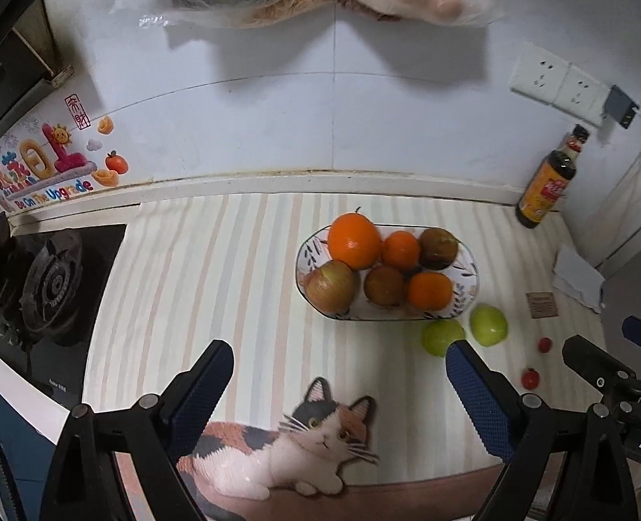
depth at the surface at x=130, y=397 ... 0.325 m.
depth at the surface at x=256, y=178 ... 0.483 m.
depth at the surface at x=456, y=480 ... 0.256 m.
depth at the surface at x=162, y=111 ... 0.356 m.
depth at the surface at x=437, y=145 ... 0.411 m.
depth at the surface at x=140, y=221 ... 0.497 m.
